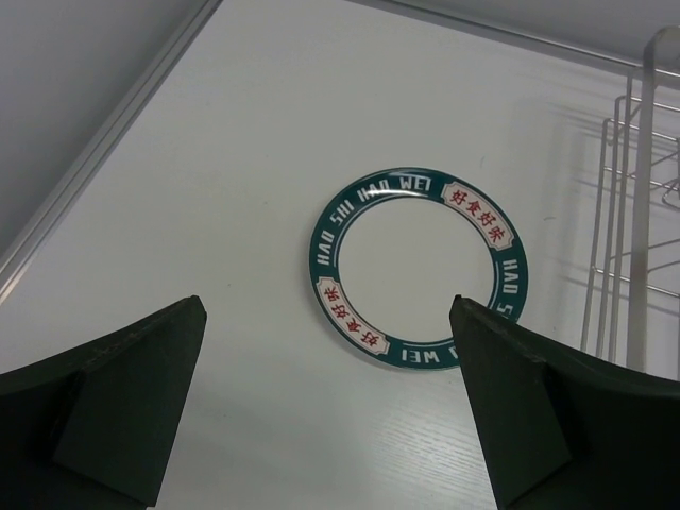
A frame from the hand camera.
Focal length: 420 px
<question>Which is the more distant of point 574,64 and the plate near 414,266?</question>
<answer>point 574,64</answer>
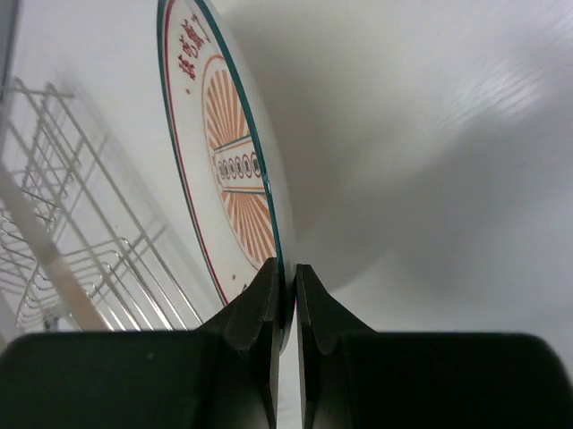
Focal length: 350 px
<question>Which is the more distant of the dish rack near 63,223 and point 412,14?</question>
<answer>the dish rack near 63,223</answer>
